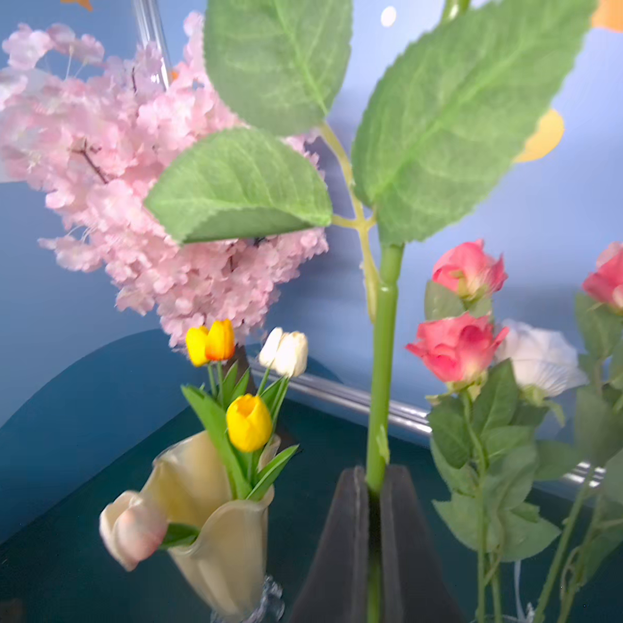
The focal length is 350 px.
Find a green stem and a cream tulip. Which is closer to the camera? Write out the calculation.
Green stem: pixel (392, 252), depth ≈ 7.9 cm
Cream tulip: pixel (132, 520), depth ≈ 22.0 cm
Comparison: 7.9 < 22.0
Closer to the camera: green stem
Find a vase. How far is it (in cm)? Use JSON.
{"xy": [222, 565], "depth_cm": 34.8}
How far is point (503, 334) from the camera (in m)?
0.289
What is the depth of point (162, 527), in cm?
23.9
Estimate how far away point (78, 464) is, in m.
0.678
